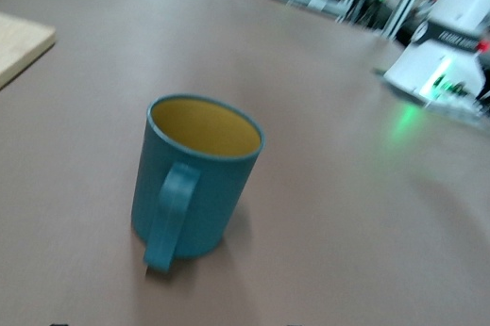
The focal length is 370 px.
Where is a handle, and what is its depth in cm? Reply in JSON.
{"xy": [177, 190], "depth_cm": 21.2}
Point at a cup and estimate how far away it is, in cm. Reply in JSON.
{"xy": [212, 170], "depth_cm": 22.1}
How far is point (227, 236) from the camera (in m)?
0.30
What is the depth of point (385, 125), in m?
0.61
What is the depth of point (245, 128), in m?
0.26
